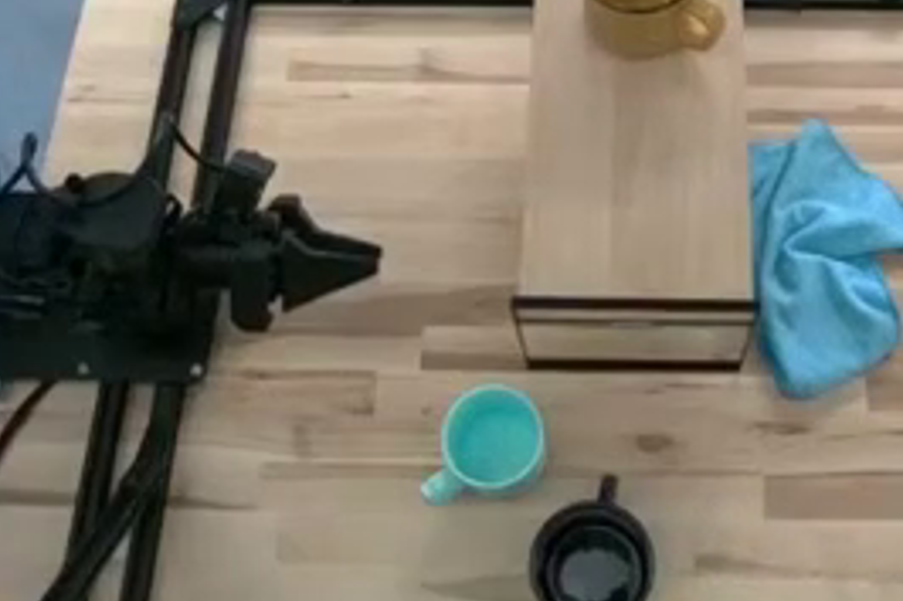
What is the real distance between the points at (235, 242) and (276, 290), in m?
0.05
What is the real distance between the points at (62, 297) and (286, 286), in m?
0.22
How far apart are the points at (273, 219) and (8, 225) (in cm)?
19.8
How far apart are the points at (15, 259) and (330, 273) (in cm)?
23.2
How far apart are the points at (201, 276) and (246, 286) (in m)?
0.08
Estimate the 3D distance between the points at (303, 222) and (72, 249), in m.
0.17
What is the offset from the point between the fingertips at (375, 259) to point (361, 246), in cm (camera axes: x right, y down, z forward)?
-1.4, -1.0, 1.4
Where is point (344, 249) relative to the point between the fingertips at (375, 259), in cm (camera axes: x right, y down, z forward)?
-2.9, -0.7, 1.5
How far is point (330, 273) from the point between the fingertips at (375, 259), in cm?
4.6
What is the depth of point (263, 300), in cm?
78.5
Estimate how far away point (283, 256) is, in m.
0.82
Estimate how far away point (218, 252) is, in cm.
84.0
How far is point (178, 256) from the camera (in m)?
0.83
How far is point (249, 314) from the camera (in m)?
0.79
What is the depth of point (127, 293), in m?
0.91
